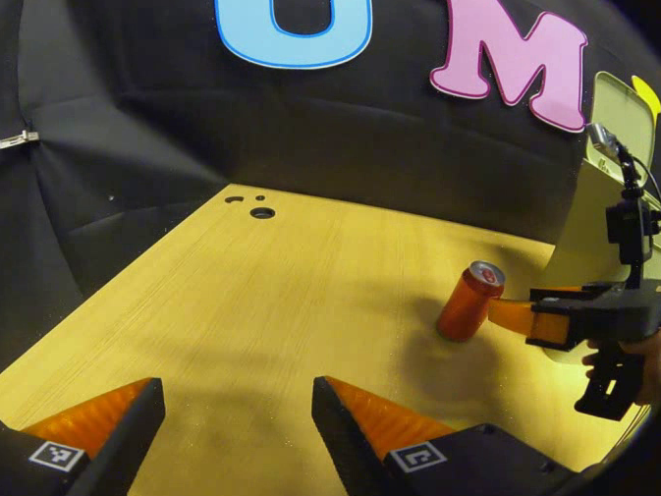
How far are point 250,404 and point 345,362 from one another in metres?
0.123

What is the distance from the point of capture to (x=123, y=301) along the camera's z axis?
0.360 m

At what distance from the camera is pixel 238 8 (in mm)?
402

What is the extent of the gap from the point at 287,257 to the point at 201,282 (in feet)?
0.501

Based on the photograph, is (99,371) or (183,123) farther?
(183,123)

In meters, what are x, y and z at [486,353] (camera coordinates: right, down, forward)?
(0.238, 0.163, 0.393)

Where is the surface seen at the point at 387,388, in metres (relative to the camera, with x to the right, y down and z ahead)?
(0.076, 0.178, 0.328)

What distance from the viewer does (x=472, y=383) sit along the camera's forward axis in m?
0.344

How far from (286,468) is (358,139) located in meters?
0.604

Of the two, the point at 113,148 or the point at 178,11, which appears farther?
the point at 113,148

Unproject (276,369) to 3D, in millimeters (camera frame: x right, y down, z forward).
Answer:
(-53, 155, 326)

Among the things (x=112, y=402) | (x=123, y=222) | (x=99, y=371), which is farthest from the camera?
(x=123, y=222)

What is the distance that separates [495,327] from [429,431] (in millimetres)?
411

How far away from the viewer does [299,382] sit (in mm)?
316

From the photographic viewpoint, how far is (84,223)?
0.597 meters

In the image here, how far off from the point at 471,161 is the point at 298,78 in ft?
1.272

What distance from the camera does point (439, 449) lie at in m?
0.082

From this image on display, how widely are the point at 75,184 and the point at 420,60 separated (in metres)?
0.807

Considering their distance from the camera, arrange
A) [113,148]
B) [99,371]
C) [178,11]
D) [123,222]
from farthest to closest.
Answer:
[123,222], [113,148], [178,11], [99,371]

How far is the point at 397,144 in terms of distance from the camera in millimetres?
592

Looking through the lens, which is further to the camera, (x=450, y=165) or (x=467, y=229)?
(x=467, y=229)

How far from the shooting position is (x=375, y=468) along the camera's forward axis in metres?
0.081

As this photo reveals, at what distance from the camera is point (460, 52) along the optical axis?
43.4 centimetres
